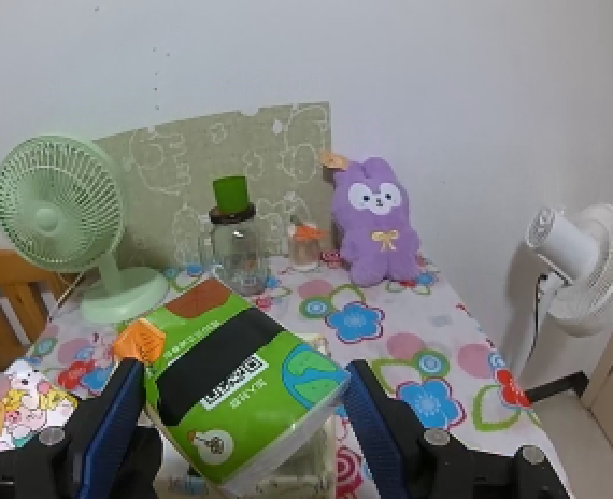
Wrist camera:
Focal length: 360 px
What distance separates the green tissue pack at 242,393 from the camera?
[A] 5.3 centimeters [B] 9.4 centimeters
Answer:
B
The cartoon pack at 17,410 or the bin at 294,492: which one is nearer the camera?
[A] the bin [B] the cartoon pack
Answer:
B
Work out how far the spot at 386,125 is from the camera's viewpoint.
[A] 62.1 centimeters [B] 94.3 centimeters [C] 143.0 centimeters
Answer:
A
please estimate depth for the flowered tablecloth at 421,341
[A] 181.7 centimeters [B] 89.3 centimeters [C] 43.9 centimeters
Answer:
C
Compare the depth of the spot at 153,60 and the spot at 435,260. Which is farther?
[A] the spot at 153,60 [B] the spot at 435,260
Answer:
B
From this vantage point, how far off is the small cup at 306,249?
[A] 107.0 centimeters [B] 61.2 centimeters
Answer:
B
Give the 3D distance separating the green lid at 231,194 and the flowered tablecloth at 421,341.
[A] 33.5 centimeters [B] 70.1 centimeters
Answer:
A
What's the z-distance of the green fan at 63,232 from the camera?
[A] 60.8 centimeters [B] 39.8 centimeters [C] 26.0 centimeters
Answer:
B
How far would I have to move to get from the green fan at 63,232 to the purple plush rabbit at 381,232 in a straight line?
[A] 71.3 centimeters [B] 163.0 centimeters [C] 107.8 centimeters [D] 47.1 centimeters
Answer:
D
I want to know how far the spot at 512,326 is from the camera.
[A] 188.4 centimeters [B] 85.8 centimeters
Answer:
B
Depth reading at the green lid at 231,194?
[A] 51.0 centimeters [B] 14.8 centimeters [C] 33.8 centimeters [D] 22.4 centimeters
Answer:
A
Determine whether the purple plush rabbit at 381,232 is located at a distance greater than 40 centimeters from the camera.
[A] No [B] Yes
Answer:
B
